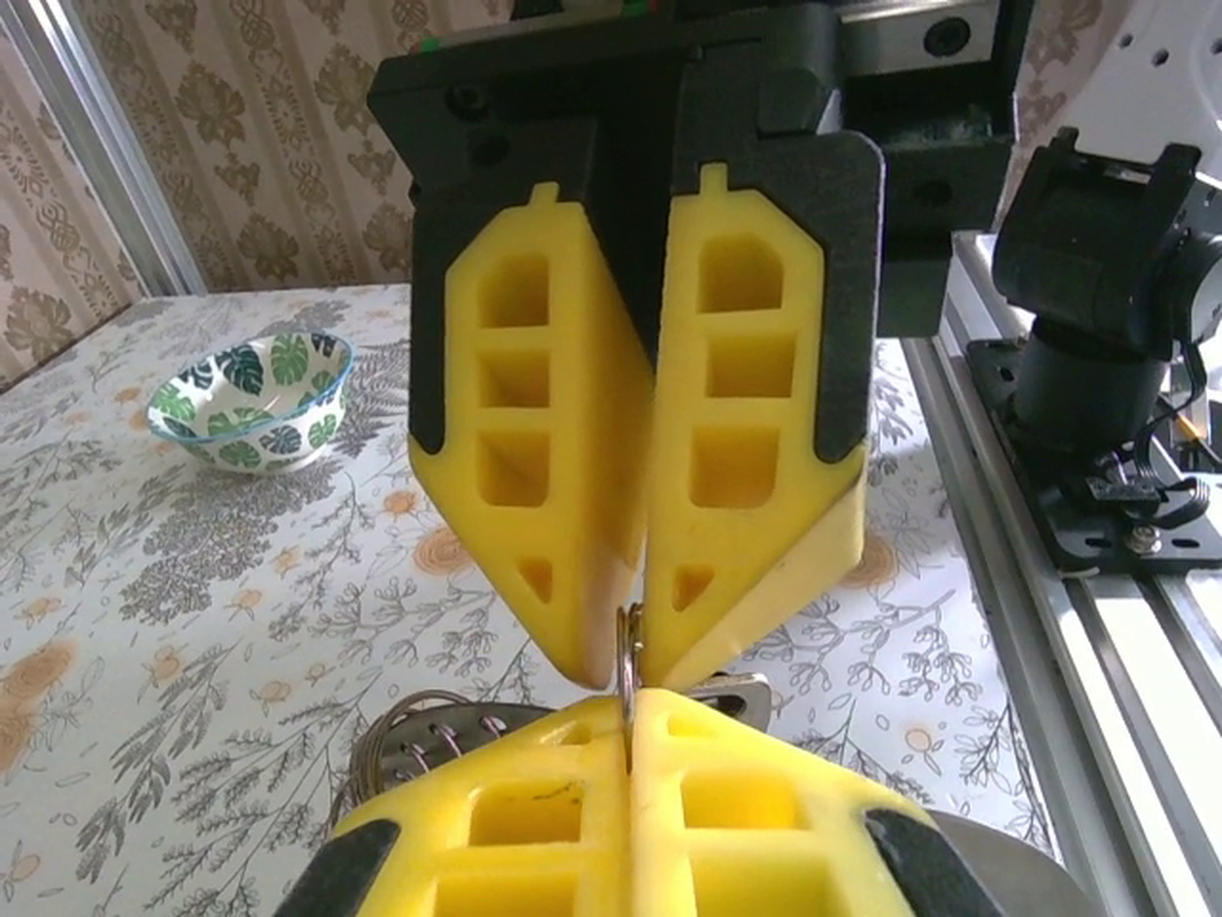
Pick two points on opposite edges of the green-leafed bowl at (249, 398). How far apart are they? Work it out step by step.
True size ≈ 11.0 cm
Edges: (153, 431), (343, 387)
Size in pixels = √((343 − 153)² + (431 − 387)²) = 195 px
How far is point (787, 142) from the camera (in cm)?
9.2
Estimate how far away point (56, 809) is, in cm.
29.5
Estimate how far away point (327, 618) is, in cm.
36.2
